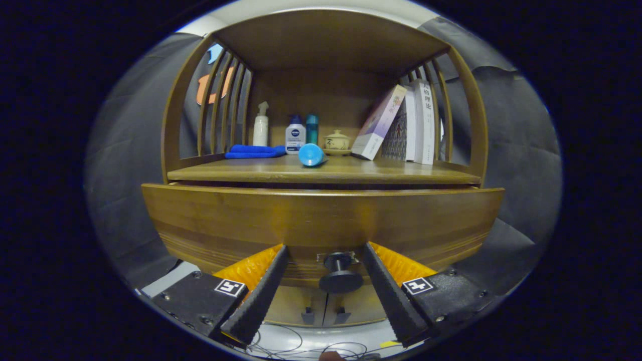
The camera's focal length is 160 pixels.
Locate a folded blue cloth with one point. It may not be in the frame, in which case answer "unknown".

column 253, row 151

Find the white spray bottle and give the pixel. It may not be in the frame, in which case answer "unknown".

column 261, row 130

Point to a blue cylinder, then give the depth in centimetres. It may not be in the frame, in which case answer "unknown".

column 311, row 154, 20 cm

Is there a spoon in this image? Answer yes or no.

No

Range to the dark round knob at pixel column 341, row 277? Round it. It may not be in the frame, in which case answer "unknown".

About 10 cm

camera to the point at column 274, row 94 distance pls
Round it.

About 44 cm

